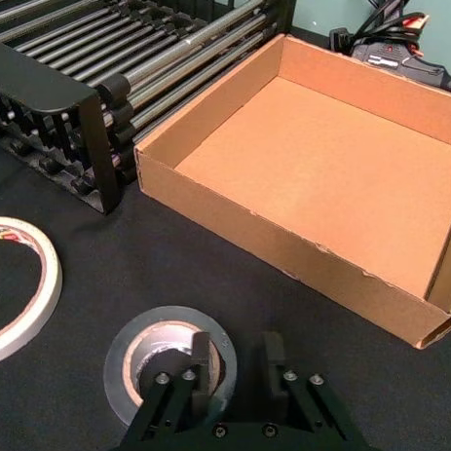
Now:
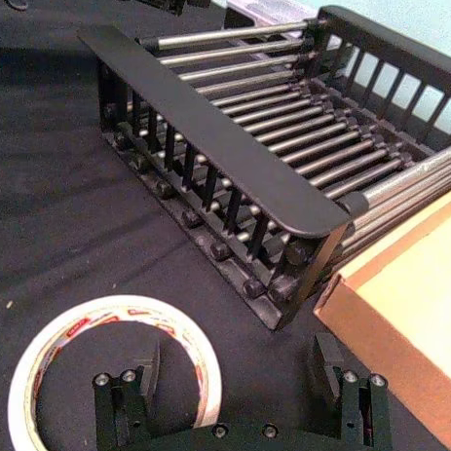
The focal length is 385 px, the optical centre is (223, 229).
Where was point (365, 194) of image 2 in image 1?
[127, 74]
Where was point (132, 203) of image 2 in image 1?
out of view
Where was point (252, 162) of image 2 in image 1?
[13, 70]
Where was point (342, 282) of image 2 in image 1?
[139, 154]
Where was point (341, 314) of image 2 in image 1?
[153, 182]
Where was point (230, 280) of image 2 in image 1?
[64, 186]
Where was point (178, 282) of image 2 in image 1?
[19, 201]
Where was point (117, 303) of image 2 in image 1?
out of view
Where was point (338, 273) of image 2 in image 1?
[135, 148]
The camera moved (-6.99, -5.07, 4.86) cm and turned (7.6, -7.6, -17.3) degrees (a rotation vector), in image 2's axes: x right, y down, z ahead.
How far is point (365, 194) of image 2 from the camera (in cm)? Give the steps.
Match in image 1: (127, 74)
Lens distortion: small
Corrected for the turn = (127, 74) rotated by (-7.6, 7.6, 17.3) degrees = (222, 119)
Parallax in x = 222 - 365 = -143 px
Pixels from centre = 222 - 223 = -1 px
Depth = (focal length · move right - pixels from centre · move ahead) / parallax = (385 · (-6.99) - (-1) · 4.86) / (-143) = (-2691.15 - (-4.86)) / (-143) = -2686.29 / (-143) = 18.8 cm
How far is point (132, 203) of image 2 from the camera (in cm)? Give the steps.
Match in image 1: out of view, so can't triangulate
Depth by eye ≈ 26.9 cm
